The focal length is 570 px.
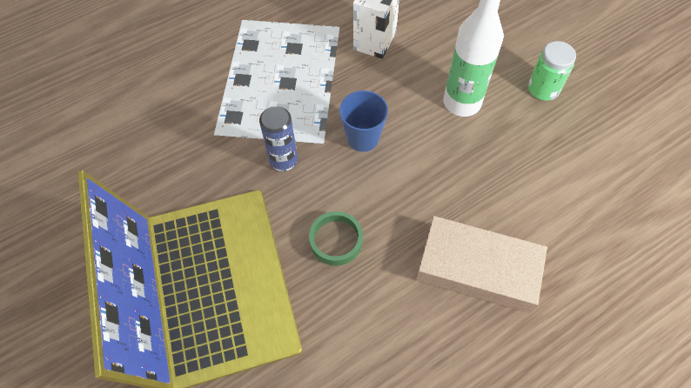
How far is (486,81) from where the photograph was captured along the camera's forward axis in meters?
1.030

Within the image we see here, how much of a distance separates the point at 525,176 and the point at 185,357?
0.662 m

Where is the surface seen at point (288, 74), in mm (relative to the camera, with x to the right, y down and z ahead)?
(-115, -242, 1165)

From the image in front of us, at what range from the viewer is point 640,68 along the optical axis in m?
1.164

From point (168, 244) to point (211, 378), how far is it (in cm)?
23.9

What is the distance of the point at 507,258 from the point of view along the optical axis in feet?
3.032

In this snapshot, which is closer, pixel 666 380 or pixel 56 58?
pixel 666 380

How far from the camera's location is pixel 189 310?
0.926 metres

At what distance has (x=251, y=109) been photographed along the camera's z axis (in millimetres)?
1125

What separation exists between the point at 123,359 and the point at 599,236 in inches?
30.82

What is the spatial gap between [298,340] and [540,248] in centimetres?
41.9

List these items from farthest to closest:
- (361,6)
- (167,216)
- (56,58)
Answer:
(56,58) > (361,6) > (167,216)

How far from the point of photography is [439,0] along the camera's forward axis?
4.131 ft

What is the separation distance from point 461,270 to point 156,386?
488 mm

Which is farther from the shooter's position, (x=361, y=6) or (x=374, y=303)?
(x=361, y=6)

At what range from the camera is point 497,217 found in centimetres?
101.0

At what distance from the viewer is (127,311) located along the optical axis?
82.0 centimetres

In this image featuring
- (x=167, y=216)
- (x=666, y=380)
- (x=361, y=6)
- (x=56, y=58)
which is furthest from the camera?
(x=56, y=58)

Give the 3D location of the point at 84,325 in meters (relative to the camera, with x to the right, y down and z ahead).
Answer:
(-0.416, 0.210, 0.929)

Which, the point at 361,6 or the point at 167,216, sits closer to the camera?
the point at 167,216

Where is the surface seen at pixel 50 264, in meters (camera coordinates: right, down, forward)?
(-0.495, 0.119, 0.979)

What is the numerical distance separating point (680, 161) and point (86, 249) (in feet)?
3.359

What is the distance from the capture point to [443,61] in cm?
117.8
